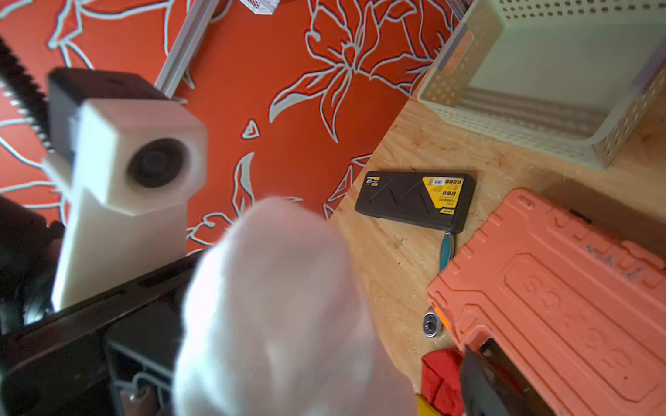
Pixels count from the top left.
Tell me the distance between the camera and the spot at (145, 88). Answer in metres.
0.127
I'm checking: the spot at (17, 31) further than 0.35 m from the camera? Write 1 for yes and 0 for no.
1
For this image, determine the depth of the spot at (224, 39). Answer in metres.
0.539
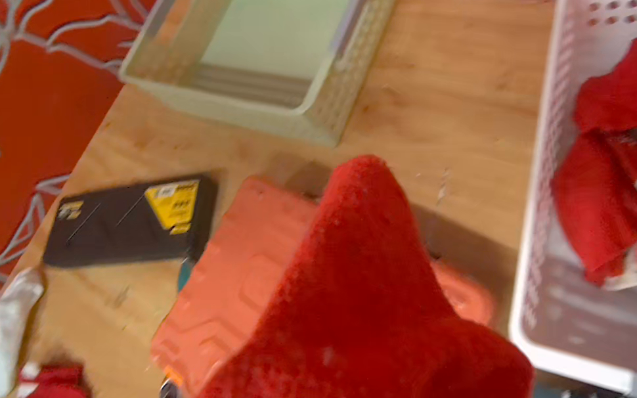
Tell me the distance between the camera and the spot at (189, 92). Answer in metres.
0.494
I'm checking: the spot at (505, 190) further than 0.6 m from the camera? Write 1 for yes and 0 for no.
0
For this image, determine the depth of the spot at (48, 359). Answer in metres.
0.576
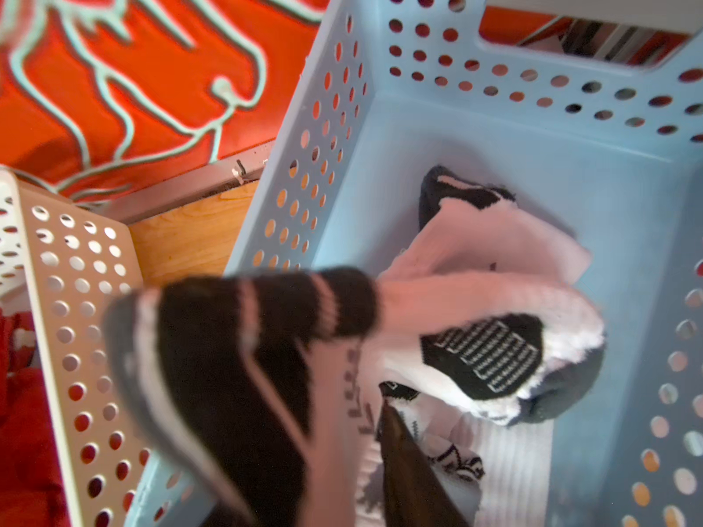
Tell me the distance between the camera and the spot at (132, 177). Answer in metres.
0.246
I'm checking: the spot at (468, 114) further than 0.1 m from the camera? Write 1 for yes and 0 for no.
1
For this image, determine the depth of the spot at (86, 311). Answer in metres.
0.170
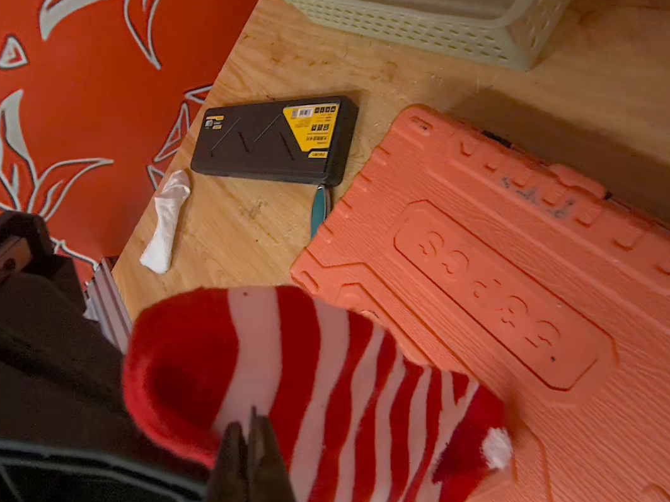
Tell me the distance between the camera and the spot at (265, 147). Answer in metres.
0.492
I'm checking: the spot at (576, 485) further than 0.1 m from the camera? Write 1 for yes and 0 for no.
1
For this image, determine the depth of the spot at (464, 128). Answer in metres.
0.333
